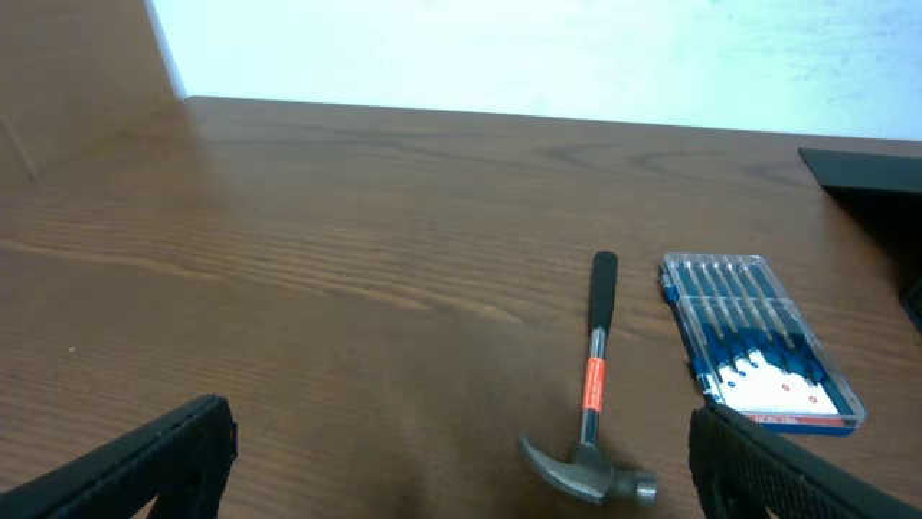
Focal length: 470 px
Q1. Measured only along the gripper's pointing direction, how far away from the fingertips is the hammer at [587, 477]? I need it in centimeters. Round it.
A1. around 8 centimeters

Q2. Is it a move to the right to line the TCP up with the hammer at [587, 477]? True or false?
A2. true

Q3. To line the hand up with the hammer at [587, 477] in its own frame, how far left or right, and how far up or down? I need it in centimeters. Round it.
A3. right by 6 centimeters / down by 11 centimeters

